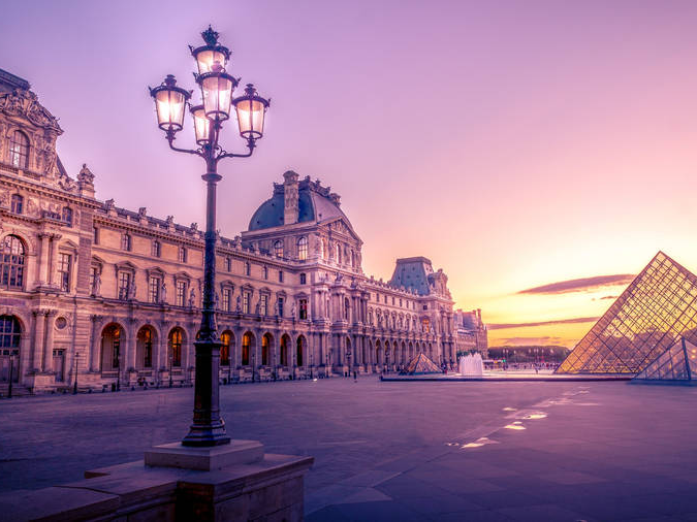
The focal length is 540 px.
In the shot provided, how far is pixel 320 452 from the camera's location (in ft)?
32.6

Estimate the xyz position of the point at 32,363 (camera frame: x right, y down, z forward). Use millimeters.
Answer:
(-17799, 5810, 31255)

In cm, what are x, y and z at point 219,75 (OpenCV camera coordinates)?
(-163, -236, 691)

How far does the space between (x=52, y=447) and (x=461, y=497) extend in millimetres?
8873

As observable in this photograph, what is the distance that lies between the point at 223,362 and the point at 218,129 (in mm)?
42227

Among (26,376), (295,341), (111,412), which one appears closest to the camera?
(111,412)

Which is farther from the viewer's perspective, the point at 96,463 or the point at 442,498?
the point at 96,463

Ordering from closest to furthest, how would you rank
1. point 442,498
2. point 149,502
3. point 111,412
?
point 149,502 → point 442,498 → point 111,412

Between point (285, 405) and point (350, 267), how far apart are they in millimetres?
48793

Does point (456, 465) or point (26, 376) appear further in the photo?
point (26, 376)

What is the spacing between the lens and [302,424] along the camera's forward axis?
1440cm

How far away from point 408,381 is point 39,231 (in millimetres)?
29050

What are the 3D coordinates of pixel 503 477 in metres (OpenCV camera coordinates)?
(2.14, 2.99, 7.28)

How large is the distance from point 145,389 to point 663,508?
35.9m

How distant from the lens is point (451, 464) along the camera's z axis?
8268mm

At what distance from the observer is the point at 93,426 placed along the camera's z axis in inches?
578

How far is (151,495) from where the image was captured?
407 cm

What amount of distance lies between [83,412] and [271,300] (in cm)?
3804

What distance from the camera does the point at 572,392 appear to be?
23934mm

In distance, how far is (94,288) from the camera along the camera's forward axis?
3790 centimetres

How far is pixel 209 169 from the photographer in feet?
22.5

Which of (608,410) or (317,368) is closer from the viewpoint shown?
(608,410)

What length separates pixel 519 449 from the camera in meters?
9.37
